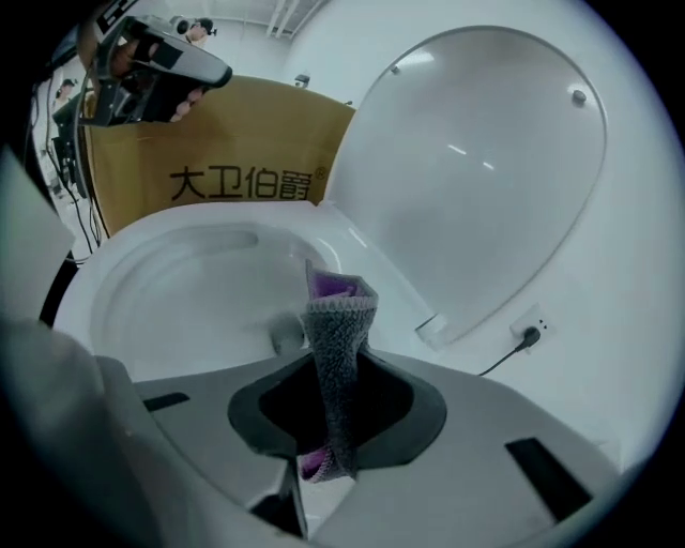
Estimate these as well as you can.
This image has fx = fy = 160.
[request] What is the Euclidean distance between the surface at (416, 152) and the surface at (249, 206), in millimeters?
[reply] 283
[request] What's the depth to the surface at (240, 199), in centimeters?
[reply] 33.3
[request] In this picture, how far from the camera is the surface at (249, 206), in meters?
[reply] 0.262
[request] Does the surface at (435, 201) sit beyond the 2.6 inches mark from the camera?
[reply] Yes
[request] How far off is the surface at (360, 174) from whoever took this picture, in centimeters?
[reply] 24.3
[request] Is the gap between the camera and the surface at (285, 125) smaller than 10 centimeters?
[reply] No
